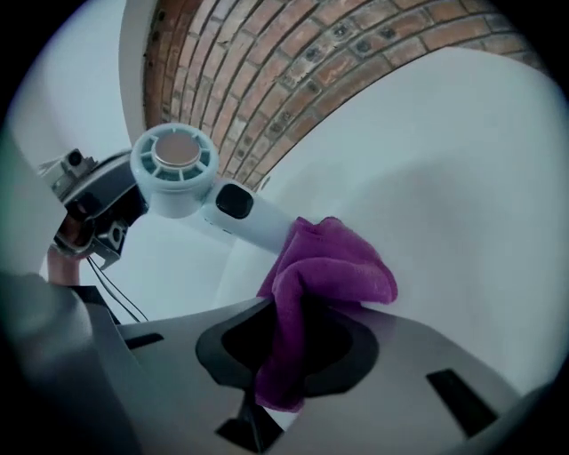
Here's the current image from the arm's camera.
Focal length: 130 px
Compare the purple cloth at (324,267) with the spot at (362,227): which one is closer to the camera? the purple cloth at (324,267)
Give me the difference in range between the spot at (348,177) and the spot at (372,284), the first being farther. 8.1 cm
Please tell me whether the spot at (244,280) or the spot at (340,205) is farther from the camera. the spot at (244,280)
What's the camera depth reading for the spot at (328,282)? 9.7 cm
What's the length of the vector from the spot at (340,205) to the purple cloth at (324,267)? 10.2 cm
